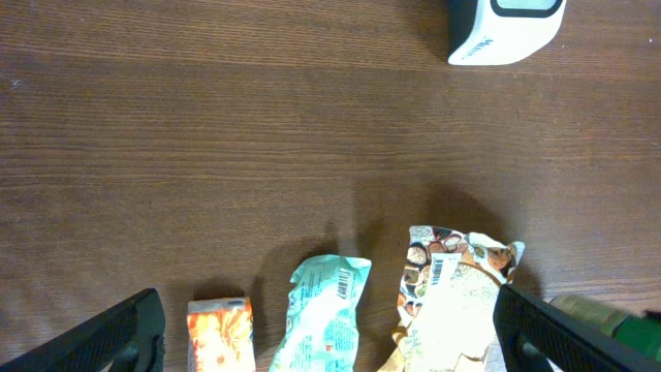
sideways move needed to align with the pale teal packet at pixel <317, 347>, in cm?
Answer: 1.2 to the left
sideways move needed to align with the white barcode label at pixel <345, 274>, in cm?
Answer: 1.2 to the right
In the direction the gripper is pointing, how far off is the white barcode label at pixel <345, 274>, in cm? Number only.
Answer: 15.7
Based on the wrist camera, what up or down move of the end effector aligns it with the pale teal packet, in cm?
Answer: 17.8 down
